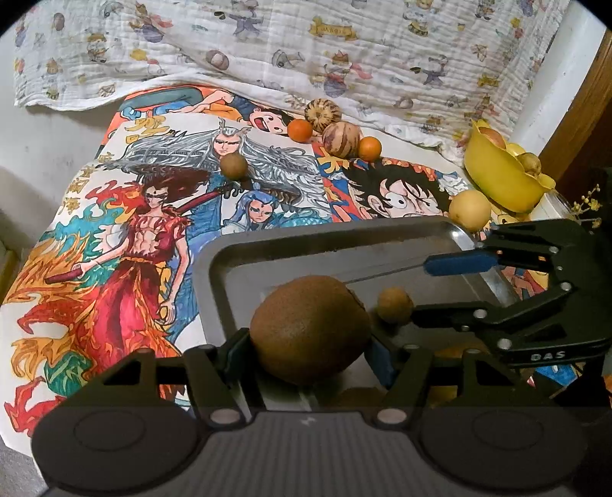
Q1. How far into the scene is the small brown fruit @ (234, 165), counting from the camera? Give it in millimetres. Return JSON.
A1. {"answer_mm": 254}

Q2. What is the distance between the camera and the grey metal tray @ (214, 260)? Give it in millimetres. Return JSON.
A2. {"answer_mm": 185}

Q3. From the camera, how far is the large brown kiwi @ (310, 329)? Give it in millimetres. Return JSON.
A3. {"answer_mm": 127}

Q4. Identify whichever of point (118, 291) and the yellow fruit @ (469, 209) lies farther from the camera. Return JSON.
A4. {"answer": "yellow fruit @ (469, 209)"}

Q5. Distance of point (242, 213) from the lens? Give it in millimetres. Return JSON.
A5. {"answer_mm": 239}

